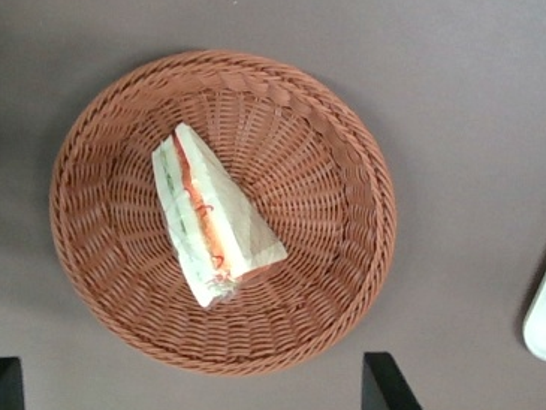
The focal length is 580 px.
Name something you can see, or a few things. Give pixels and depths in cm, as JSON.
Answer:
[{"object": "sandwich", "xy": [211, 219], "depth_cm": 44.2}, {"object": "basket", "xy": [308, 300], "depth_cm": 54.7}]

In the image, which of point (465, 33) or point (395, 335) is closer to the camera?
point (465, 33)

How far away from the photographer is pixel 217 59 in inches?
17.34

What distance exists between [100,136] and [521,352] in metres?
0.45

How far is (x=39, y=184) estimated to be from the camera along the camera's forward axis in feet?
1.79

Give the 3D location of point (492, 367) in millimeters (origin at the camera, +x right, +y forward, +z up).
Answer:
(218, 587, -161)

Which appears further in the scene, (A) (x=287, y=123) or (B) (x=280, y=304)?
(B) (x=280, y=304)

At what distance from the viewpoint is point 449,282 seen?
21.95 inches

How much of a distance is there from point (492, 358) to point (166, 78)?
0.41m

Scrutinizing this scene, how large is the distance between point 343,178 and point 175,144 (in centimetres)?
14.8

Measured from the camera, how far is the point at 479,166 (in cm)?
51.6

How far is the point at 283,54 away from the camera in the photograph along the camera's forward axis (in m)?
0.49

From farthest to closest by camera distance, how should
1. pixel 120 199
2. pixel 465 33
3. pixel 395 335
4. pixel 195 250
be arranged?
1. pixel 395 335
2. pixel 120 199
3. pixel 465 33
4. pixel 195 250

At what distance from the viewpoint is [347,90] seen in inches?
19.62

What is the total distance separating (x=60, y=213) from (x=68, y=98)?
105 mm

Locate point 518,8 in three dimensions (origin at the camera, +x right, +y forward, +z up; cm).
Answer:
(20.1, 46.7, 16.2)

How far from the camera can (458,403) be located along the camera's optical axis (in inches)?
23.78

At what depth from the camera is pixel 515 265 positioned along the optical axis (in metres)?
0.55
